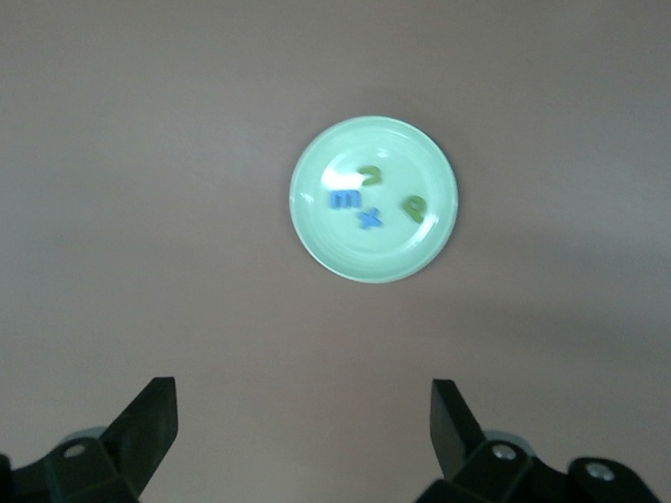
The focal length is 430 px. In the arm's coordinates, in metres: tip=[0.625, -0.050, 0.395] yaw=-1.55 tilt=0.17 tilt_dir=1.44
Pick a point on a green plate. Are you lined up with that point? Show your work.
Green plate: at (373, 187)
Going straight down, the gripper lands at: (373, 269)
Error right in the picture: about 0.002 m
Error up in the picture: about 0.102 m
Picture right, in the arm's axes = (cos(yaw), sin(yaw)) = (cos(-1.55), sin(-1.55)) = (0.021, -1.000)
Picture up, in the arm's axes = (-sin(yaw), cos(yaw)) = (1.000, 0.021)
Move = error right * picture right + error up * picture up = 0.002 * (0.021, -1.000) + 0.102 * (1.000, 0.021) = (0.102, 0.000) m
Goal = tip + move = (0.625, -0.050) + (0.102, 0.000) = (0.727, -0.050) m
Distance to move = sqrt(0.102^2 + 0.000^2) = 0.102 m
Lined up (within 0.02 m)? 0.102 >= 0.02, so no
